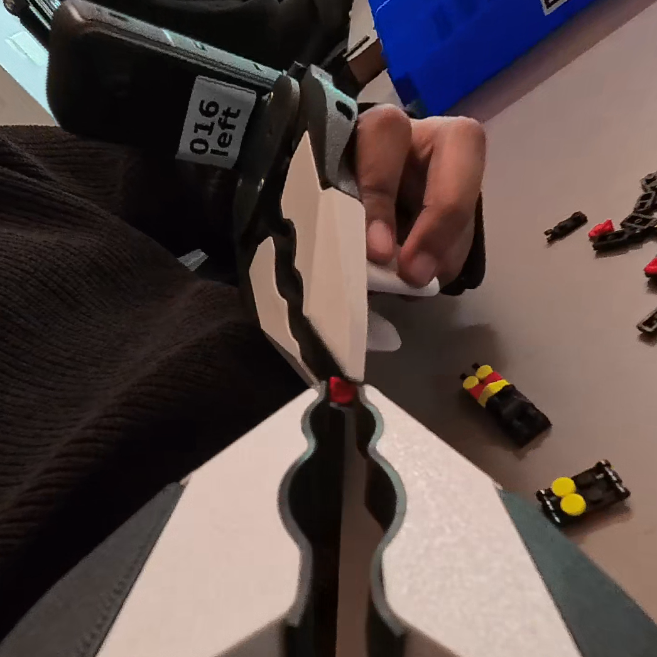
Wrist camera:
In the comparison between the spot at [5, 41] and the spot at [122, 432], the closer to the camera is the spot at [122, 432].
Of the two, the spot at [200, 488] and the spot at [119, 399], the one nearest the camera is the spot at [200, 488].
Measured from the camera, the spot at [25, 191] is 35.4 cm away.
